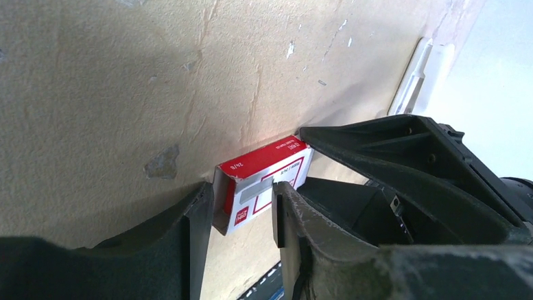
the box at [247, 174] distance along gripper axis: 6 mm.
